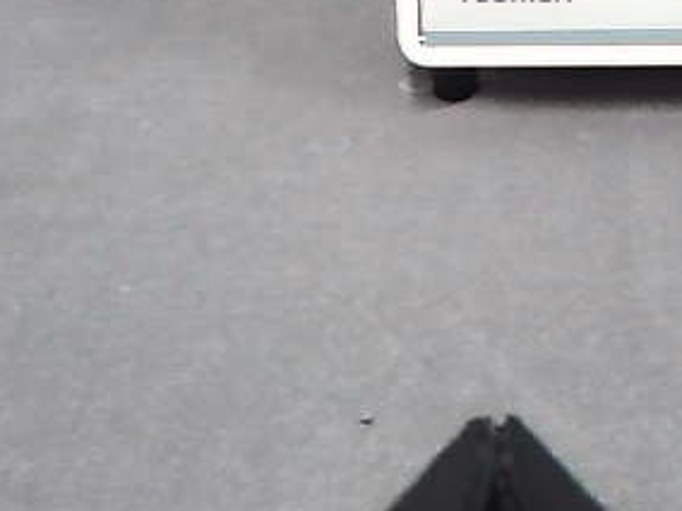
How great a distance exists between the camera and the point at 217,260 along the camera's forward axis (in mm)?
361

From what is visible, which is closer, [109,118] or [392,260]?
[392,260]

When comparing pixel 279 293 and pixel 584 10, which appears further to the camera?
pixel 584 10

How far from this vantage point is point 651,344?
0.31 m

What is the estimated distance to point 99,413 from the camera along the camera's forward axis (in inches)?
12.13

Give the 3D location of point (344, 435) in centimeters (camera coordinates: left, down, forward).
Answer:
(-0.1, 4.8, 29.2)

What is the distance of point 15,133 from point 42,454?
7.01 inches

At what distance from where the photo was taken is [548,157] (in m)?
0.40

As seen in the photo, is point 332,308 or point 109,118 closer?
point 332,308

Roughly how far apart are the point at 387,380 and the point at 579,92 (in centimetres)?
18.2

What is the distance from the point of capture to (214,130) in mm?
431

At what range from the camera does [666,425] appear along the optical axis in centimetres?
28.3

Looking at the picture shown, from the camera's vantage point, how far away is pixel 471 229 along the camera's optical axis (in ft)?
1.19

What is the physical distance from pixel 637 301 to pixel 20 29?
0.32 m

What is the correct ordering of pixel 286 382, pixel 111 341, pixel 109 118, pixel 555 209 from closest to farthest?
1. pixel 286 382
2. pixel 111 341
3. pixel 555 209
4. pixel 109 118

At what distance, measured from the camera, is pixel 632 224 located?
358 millimetres

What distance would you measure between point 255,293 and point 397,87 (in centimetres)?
14.1

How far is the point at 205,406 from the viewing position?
0.31 metres

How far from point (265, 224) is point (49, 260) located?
2.70 inches

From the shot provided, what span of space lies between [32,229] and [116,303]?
2.15 inches

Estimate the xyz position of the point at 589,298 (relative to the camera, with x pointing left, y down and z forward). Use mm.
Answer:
(-76, 13, 328)

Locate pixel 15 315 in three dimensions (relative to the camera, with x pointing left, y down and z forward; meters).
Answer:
(0.096, 0.018, 0.346)

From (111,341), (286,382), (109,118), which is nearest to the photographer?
(286,382)
